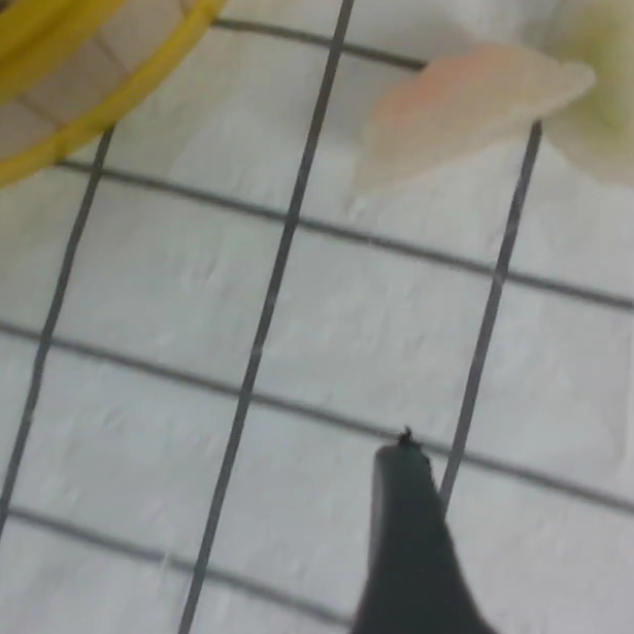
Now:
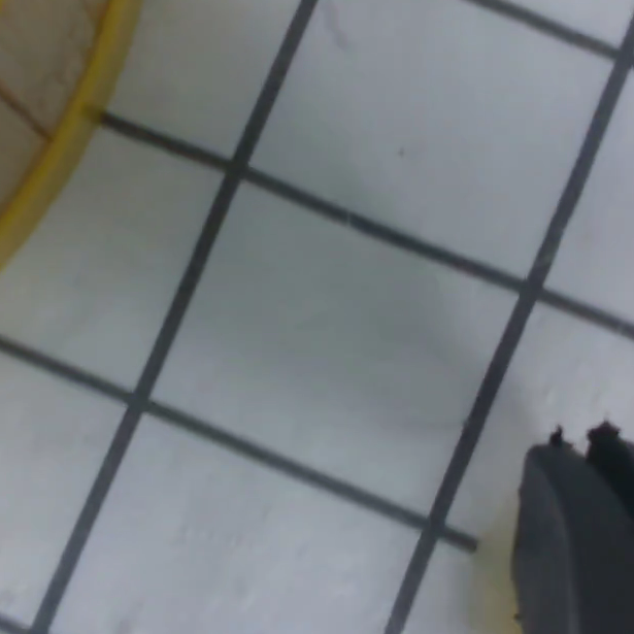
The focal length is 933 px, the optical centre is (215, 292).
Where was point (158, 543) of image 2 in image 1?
[365, 145]
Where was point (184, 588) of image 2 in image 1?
[386, 170]
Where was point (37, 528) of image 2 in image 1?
[284, 148]
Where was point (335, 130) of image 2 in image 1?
out of view
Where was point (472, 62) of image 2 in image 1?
out of view
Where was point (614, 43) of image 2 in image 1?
out of view
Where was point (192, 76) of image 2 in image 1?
out of view
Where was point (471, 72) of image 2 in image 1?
out of view
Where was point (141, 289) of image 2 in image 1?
out of view
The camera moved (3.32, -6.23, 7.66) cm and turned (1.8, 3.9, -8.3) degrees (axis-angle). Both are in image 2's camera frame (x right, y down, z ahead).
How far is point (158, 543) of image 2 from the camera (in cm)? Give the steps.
Match in image 1: (365, 145)
Lens distortion: small
Without the rotation = (365, 145) rotated by (-1.8, -3.9, 8.3) degrees = (317, 194)
Parallax in y = 194 - 543 = -349 px
Pixels from centre = 194 - 292 = -98 px
Depth = (focal length * move down - pixels from centre * move ahead) / parallax = (933 * (-6.23) - (-98) * 7.66) / (-349) = (-5812.59 - (-750.68)) / (-349) = -5061.91 / (-349) = 14.5 cm
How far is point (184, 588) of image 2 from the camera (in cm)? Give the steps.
Match in image 1: (386, 170)
Lens distortion: small
Without the rotation = (386, 170) rotated by (-1.8, -3.9, 8.3) degrees = (334, 222)
Parallax in y = 222 - 588 = -366 px
Pixels from centre = 222 - 292 = -70 px
Depth = (focal length * move down - pixels from centre * move ahead) / parallax = (933 * (-6.23) - (-70) * 7.66) / (-366) = (-5812.59 - (-536.2)) / (-366) = -5276.39 / (-366) = 14.4 cm
